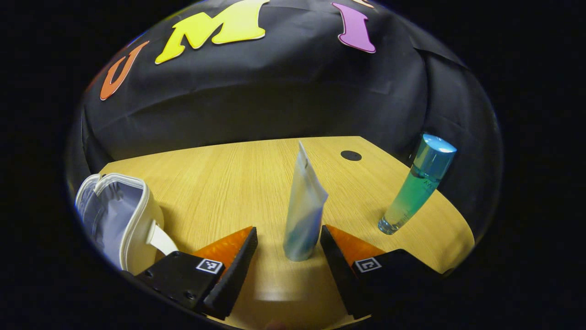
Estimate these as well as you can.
| point <194, 79> depth from viewpoint | 25 cm |
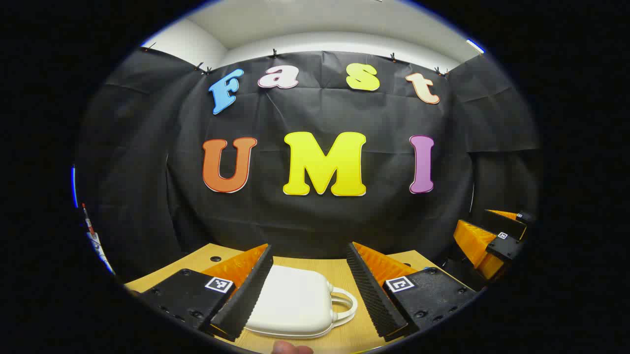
| point <233, 222> depth from viewpoint | 64 cm |
